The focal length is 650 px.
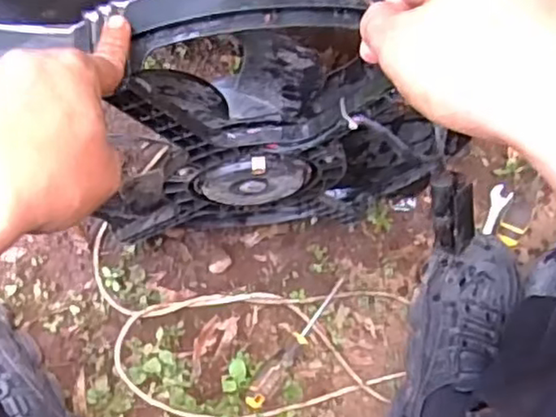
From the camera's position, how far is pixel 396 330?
790 millimetres

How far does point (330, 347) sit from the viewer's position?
766 millimetres

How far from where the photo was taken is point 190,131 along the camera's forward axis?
0.456m

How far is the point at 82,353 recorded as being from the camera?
72.4cm

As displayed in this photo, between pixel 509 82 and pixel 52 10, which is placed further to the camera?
pixel 52 10

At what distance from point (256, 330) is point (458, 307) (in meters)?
0.227

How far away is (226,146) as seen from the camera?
484 mm

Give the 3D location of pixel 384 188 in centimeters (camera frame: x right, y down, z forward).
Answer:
(11.1, -2.0, 69.8)

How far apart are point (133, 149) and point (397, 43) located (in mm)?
532

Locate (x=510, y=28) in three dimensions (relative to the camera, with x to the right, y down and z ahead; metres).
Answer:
(0.093, -0.072, 0.274)

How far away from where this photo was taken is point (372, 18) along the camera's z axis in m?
0.312

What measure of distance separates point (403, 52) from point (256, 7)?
0.126m

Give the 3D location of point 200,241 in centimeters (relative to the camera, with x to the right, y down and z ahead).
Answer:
(-9.4, 4.0, 76.9)

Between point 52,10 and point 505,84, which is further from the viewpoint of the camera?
point 52,10

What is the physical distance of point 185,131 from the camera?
452mm

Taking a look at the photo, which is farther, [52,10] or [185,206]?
[185,206]

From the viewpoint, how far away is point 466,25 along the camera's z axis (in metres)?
0.278

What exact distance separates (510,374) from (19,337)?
0.508 meters

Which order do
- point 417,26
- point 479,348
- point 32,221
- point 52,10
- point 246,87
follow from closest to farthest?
1. point 32,221
2. point 417,26
3. point 52,10
4. point 246,87
5. point 479,348

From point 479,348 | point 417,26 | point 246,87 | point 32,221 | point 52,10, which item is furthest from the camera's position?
point 479,348

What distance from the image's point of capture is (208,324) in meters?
0.754

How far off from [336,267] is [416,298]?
4.02 inches

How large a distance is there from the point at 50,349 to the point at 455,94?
1.945 ft
